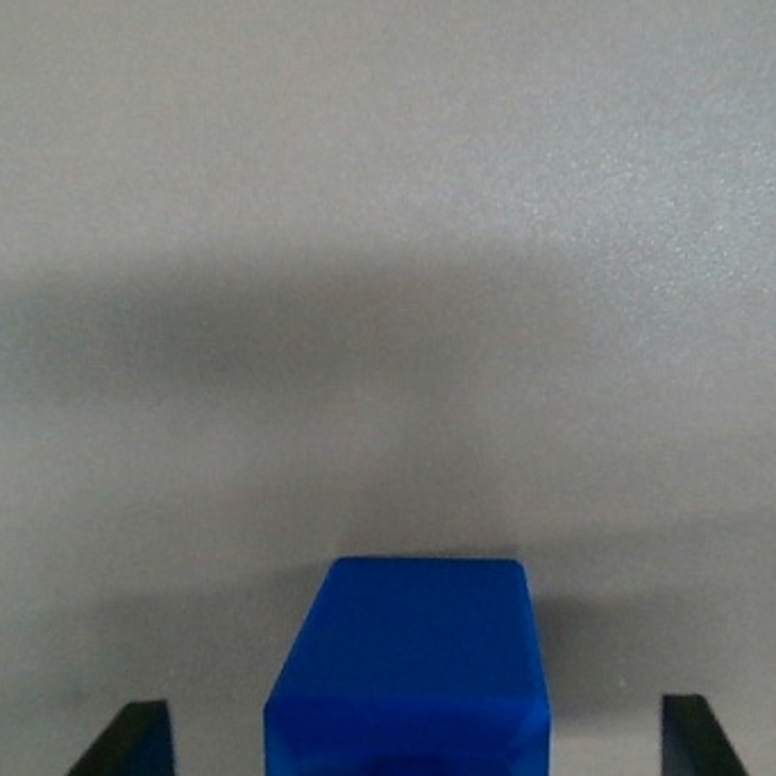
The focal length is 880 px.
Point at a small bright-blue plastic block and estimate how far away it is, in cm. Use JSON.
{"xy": [407, 718], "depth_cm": 13.2}
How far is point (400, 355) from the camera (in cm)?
19.6
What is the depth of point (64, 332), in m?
0.195
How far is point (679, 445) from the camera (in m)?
0.200
